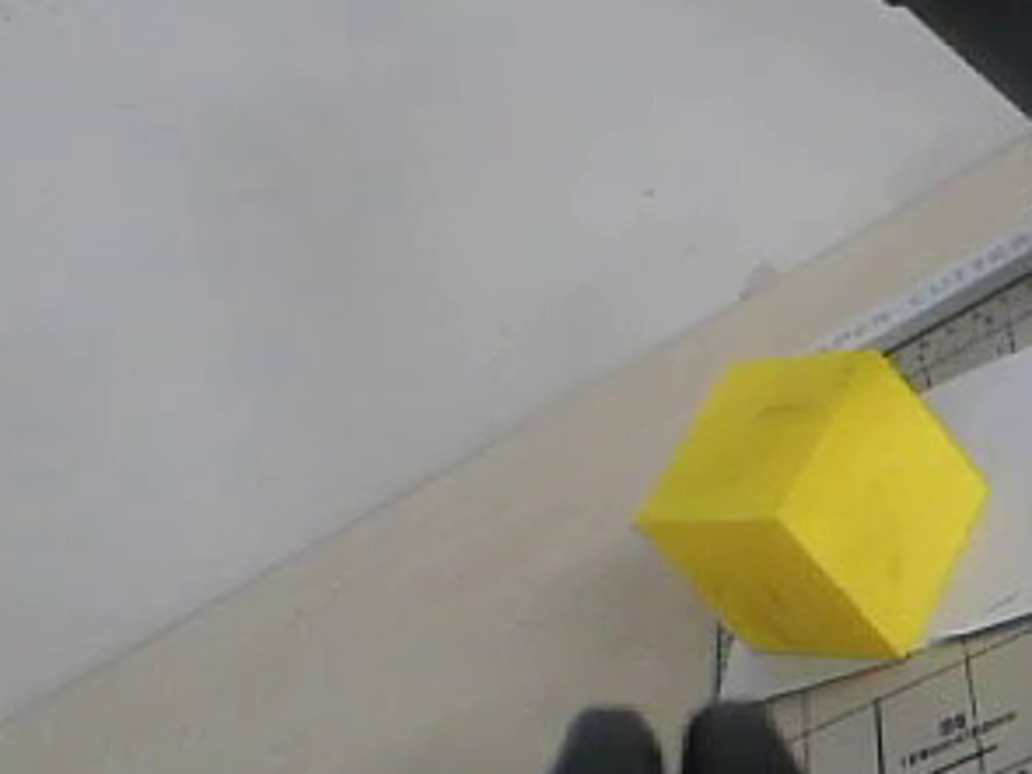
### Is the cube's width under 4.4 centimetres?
Nope.

